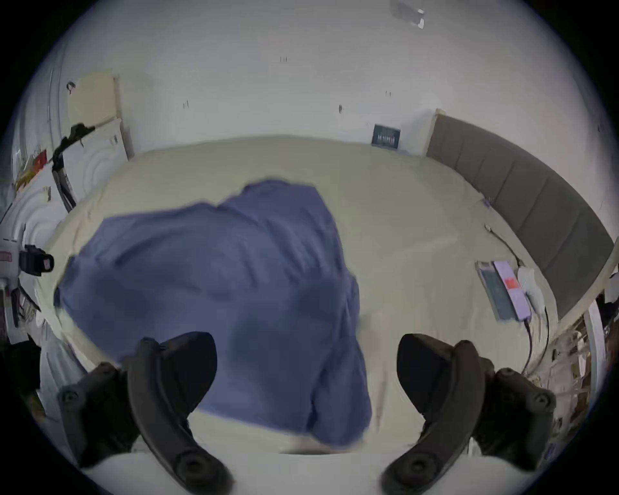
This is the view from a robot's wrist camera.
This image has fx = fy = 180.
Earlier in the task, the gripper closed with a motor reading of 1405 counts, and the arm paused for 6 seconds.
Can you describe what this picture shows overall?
A piece of blue fabric lies spread out on a pale bed, with two dark gripper parts in the foreground. A padded headboard stands on the right, with phone-like devices and cables near it. A plain wall is behind the bed.
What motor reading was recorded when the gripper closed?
The motor reading was 1405 counts.
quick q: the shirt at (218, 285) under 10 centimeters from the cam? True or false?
false
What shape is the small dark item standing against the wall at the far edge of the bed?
Roughly rectangular
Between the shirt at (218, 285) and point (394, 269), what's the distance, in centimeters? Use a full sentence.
The distance separating the shirt at (218, 285) and point (394, 269) is roughly 27.1 centimeters.
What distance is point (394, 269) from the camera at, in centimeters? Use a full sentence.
The depth of point (394, 269) is 28.1 centimeters.
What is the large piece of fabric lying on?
It is lying on a bed with a pale, plain cover.
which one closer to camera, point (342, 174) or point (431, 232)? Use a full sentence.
Of point (342, 174) and point (431, 232), nearest the camera position is point (431, 232).
